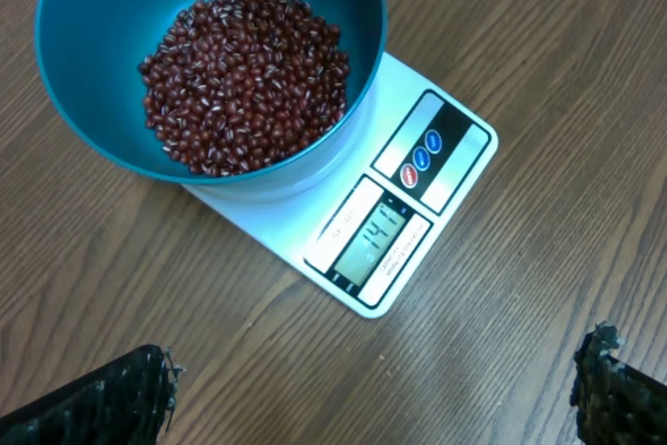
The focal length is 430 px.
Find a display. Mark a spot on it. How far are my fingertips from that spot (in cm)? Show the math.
Where the fingertips would meet: at (374, 370), depth ≈ 9.5 cm
Display: at (369, 245), depth ≈ 26.9 cm
Forward = object depth - fingertip depth = 26.9 - 9.5 = 17.4 cm
Right of the fingertips ≈ -0.5 cm
Down from the fingertips ≈ -1.7 cm
Straight-line distance = sqrt(forward^2 + right^2 + down^2) = sqrt(17.4^2 + (-0.5)^2 + (-1.7)^2) = 17.5 cm
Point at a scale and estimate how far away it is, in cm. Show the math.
Pixel: (351, 213)
Edges: (280, 256), (414, 71)
Apparent span = sqrt((414 - 280)^2 + (256 - 71)^2) = 228 px
Physical span ≈ 15.0 cm
Depth = focal length * physical span / apparent span = 430 * 15.0 / 228 = 28.3 cm
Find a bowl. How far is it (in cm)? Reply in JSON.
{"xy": [105, 20], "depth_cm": 23.2}
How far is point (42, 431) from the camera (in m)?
0.062
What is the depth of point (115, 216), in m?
0.287
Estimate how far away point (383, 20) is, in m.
0.201
